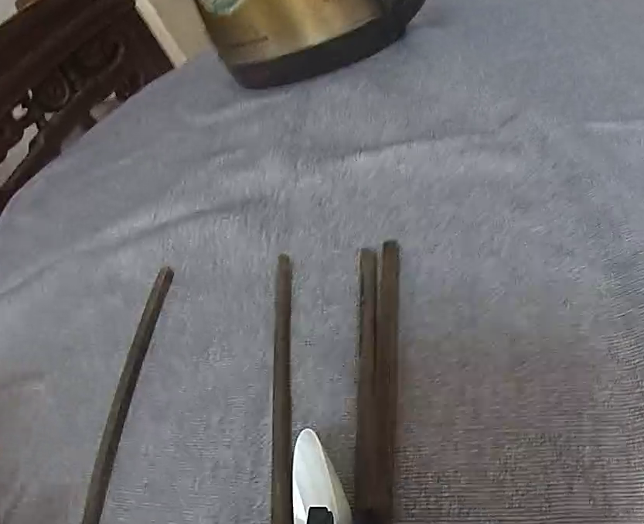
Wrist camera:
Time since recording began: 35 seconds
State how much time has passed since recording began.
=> 35 seconds
Which is the more distant of the lone chopstick at column 114, row 425 and the spot at column 22, row 94?
=> The spot at column 22, row 94
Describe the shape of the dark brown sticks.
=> They are long, thin and straight.
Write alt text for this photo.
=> Four brown chopstick-like sticks laid out on a soft grey cloth, with a metallic container behind them.
So how far away from us is the spot at column 11, row 159 in this picture (cm)? Round it. Say it as you would aloud.
=> Fifty-two centimetres
What margin of depth does the spot at column 296, row 132 have over the spot at column 626, row 497 (cm)? Round it. Say it as you would aloud.
=> Eighteen centimetres
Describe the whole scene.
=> Several slim brown sticks lie on a grey cloth, with a white pointed tip poking in from the bottom edge. Behind them is the lower part of a shiny gold-toned container with a dark base. Carved dark wood furniture shows in the upper left corner.
